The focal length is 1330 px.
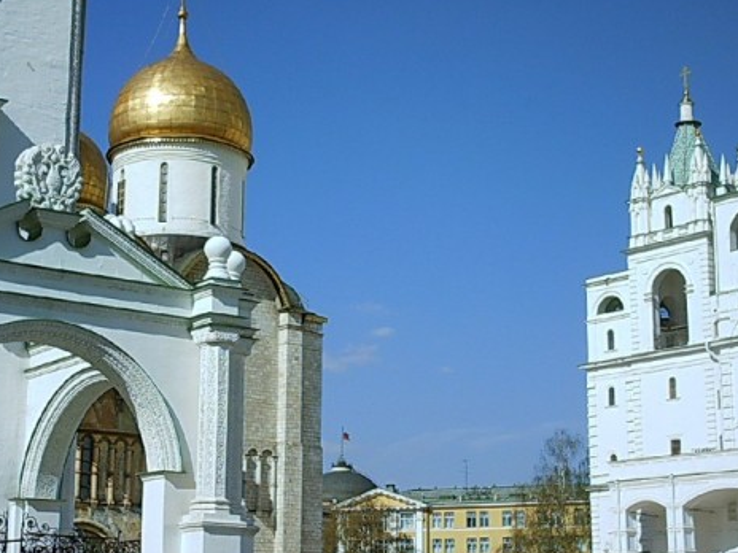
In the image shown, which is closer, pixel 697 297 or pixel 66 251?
pixel 66 251

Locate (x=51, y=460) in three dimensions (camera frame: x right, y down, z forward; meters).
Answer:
(-4.19, 2.43, 17.50)

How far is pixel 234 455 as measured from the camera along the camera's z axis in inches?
596

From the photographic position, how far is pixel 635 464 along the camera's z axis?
51567 millimetres

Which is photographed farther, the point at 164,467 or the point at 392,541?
the point at 392,541

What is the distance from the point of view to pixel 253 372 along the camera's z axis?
3616 cm

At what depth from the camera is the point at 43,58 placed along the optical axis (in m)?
19.1

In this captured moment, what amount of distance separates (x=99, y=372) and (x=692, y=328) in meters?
42.9

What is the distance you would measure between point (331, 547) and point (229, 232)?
4307cm

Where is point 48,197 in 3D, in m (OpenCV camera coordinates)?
(-3.56, -0.88, 14.79)

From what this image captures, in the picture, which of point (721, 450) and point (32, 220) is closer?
point (32, 220)

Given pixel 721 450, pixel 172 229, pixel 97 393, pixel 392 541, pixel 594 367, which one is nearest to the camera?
pixel 97 393

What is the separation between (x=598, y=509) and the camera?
56.1 metres

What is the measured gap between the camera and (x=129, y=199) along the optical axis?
34749mm

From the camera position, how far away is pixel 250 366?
118ft

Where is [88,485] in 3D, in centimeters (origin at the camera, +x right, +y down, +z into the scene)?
(-695, 518, 3282)

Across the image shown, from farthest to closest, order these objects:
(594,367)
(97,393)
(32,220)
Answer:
(594,367) → (97,393) → (32,220)

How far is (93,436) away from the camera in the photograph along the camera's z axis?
1305 inches

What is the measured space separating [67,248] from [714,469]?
1506 inches

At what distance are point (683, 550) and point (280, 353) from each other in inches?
815

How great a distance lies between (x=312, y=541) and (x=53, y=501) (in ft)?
64.4

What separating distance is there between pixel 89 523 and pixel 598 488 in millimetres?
29053

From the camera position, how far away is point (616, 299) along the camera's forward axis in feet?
197
